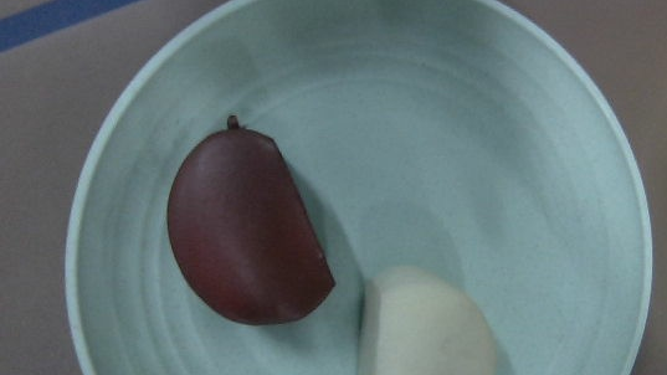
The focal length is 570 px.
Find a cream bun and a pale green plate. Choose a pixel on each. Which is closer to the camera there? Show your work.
Cream bun: at (424, 368), depth ≈ 18.3 cm
Pale green plate: at (497, 127), depth ≈ 21.8 cm
Comparison: 18.3 < 21.8
Answer: cream bun
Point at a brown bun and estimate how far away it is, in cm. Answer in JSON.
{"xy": [242, 237], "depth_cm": 16.5}
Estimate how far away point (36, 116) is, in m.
0.190
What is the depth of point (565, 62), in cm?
20.2
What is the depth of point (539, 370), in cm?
22.6
